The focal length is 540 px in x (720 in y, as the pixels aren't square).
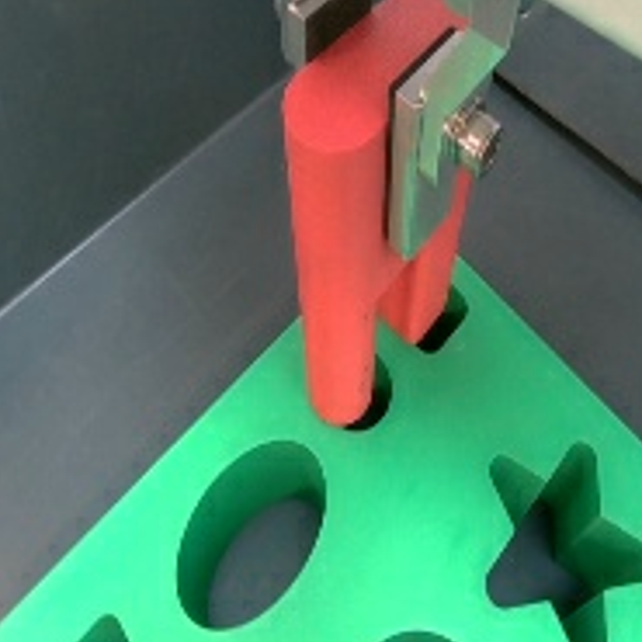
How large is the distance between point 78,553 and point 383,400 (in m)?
0.117

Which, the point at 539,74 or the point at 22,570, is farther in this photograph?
the point at 539,74

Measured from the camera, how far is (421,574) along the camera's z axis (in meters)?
0.177

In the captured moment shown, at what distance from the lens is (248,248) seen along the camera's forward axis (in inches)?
11.58

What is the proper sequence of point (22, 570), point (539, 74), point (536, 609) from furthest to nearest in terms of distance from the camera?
point (539, 74)
point (22, 570)
point (536, 609)

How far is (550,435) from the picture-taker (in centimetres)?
19.3

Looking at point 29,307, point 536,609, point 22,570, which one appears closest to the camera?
point 536,609

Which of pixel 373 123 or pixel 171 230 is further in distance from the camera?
pixel 171 230

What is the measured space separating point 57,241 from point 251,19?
14.3 centimetres

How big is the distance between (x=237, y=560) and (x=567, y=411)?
5.46 inches

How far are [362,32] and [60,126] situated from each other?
0.650 feet

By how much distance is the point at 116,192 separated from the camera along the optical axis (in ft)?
0.988

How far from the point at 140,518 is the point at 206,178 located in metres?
0.170

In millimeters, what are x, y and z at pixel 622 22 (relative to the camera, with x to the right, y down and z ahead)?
(39, -29, 66)

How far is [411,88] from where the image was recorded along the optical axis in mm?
109

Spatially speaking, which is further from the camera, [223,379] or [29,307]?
[29,307]

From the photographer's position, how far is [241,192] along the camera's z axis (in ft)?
1.016

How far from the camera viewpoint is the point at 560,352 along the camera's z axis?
0.262 meters

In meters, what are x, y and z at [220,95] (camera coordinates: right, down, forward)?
(-0.060, -0.101, 0.322)

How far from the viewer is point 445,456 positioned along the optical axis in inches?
7.57

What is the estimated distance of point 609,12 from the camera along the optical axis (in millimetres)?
67

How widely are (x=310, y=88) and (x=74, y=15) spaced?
18.5 centimetres

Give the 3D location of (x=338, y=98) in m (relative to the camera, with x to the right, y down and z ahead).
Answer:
(0.004, -0.036, 0.116)
